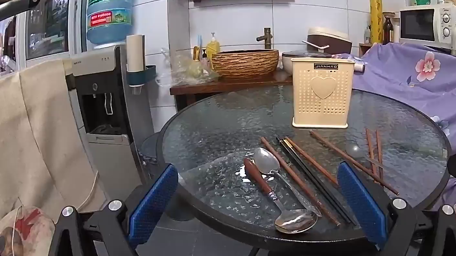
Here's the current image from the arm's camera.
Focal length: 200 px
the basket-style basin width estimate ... 137 millimeters
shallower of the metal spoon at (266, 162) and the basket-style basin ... the metal spoon
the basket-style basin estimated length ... 356 millimeters
